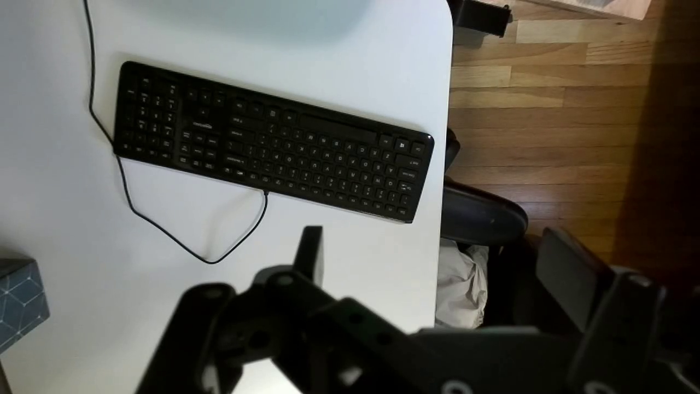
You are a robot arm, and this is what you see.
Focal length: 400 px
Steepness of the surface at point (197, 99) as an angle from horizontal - 2 degrees
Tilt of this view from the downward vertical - 18 degrees
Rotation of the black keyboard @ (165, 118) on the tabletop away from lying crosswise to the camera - 13 degrees
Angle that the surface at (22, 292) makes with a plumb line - 10 degrees
